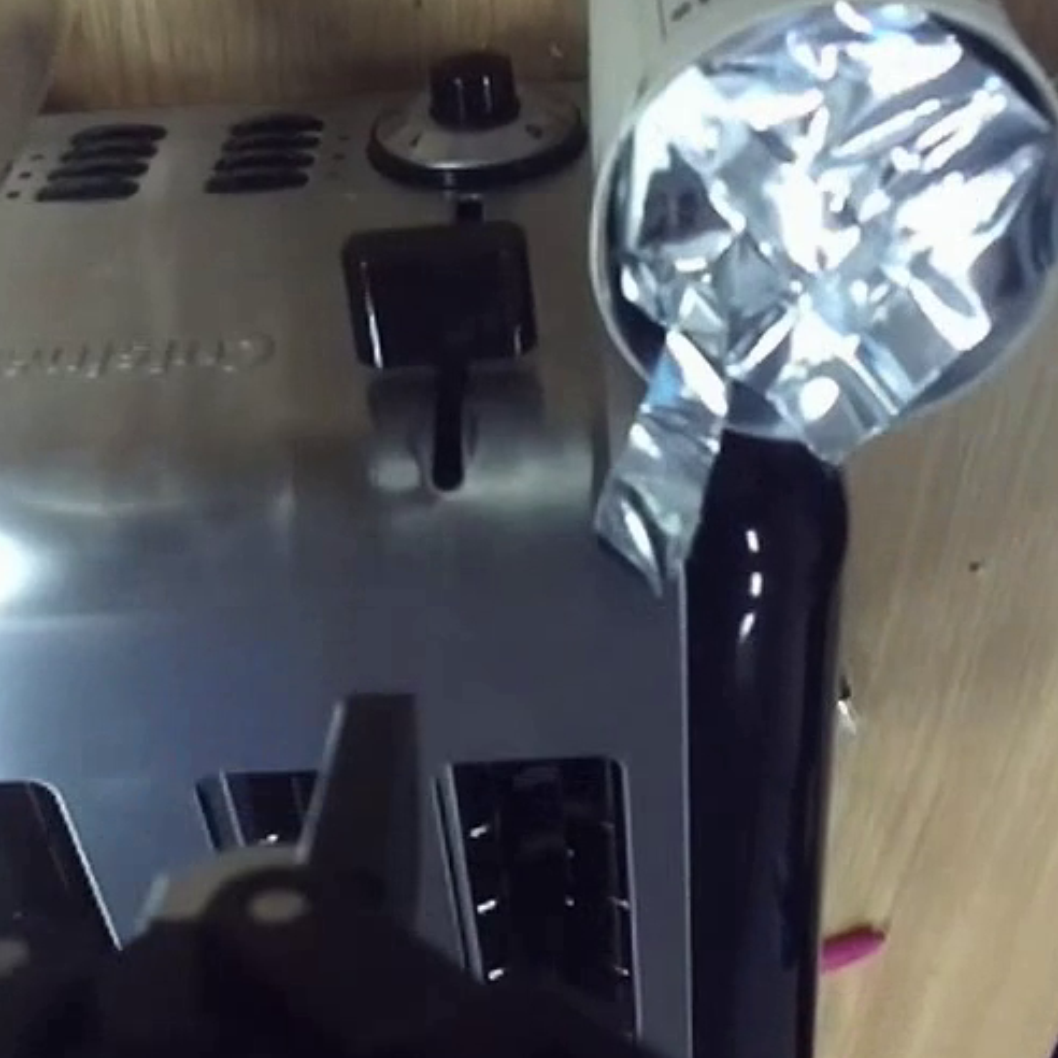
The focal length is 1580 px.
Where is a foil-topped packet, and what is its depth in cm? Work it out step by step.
Location: (846, 196)
Endpoints: (670, 78), (897, 423)
Size in the image = √((897 - 670)² + (423 - 78)²) = 413 px
Real size ≈ 5.9 cm
Depth = focal length × real size / size in the image = 1580 × 5.9 / 413 = 22.6 cm
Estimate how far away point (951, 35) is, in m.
0.20
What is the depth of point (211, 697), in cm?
29.3
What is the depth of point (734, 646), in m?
0.30
